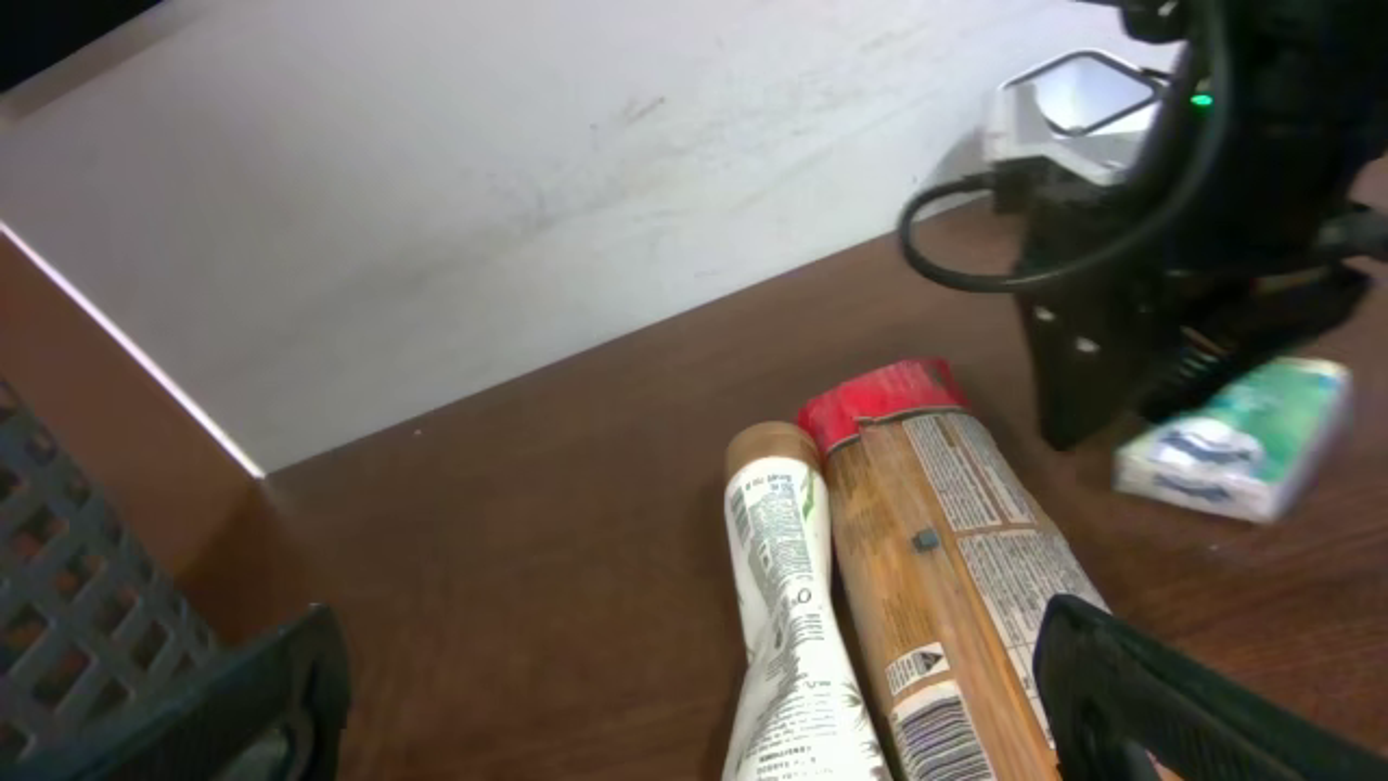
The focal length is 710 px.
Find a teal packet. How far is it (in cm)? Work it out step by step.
Pixel: (1237, 437)
Edges: (1213, 397), (1278, 514)
Apparent size = √((1278 − 1213)² + (514 − 397)²) = 134 px
True size ≈ 4.7 cm
Depth = focal length × true size ÷ apparent size = 710 × 4.7 ÷ 134 = 24.9 cm
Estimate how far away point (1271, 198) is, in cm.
20.6
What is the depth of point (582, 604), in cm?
36.8
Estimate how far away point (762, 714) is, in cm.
23.0
